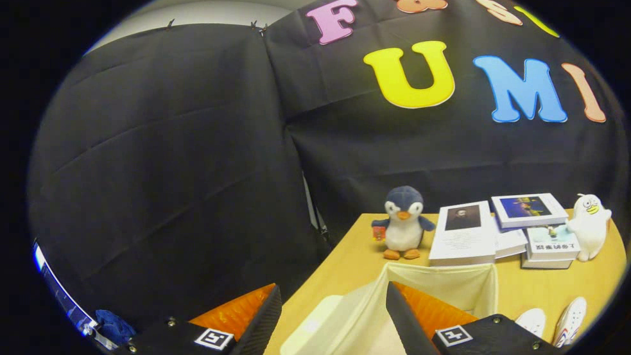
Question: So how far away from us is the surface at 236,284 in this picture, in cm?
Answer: The camera is 71.4cm from the surface at 236,284.

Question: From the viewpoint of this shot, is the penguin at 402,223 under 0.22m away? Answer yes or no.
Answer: no

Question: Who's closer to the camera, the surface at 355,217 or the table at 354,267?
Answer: The table at 354,267 is closer to the camera.

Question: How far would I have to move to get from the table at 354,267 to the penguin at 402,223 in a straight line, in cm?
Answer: I get 22.4cm.

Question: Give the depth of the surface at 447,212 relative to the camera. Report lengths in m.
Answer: Around 0.561m.

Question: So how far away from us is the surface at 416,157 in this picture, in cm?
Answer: The surface at 416,157 sits about 78.9cm away.

